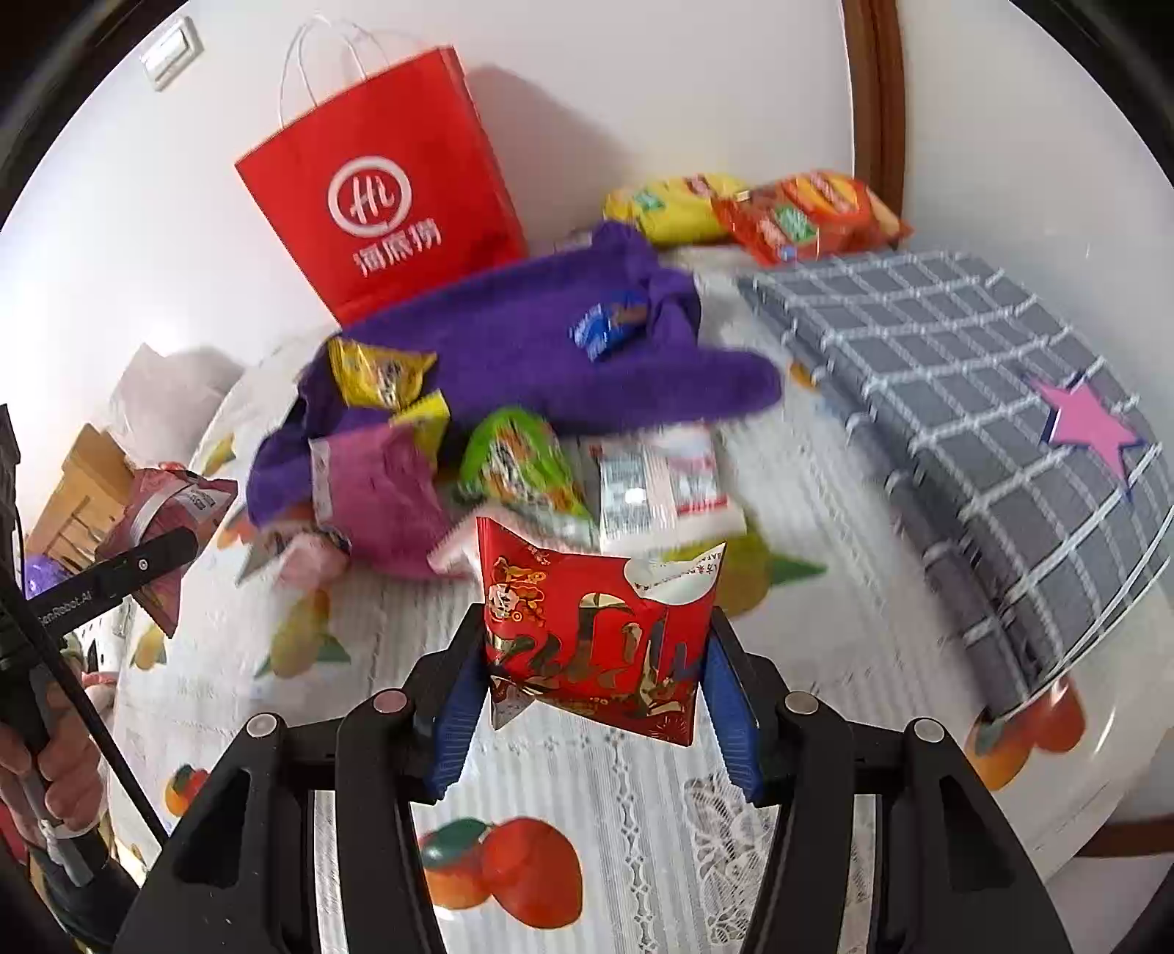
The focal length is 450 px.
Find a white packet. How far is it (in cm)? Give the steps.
Position in the image: (657, 485)
Endpoints: (599, 504), (722, 481)
Size in the image = sqrt((722 - 599)^2 + (504 - 481)^2) = 125 px
True size ≈ 6.0 cm
Depth = focal length * true size / size in the image = 450 * 6.0 / 125 = 21.6 cm
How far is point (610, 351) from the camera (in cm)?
30.3
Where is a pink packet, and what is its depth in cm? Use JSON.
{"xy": [382, 492], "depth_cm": 21.1}
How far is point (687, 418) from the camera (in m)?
0.25
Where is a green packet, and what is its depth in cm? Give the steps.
Position in the image: (522, 463)
Endpoints: (522, 507), (543, 421)
Size in the image = sqrt((543 - 522)^2 + (507 - 421)^2) = 89 px
True size ≈ 4.6 cm
Depth = focal length * true size / size in the image = 450 * 4.6 / 89 = 23.3 cm
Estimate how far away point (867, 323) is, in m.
0.23
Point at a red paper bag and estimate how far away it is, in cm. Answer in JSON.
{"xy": [382, 184], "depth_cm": 30.9}
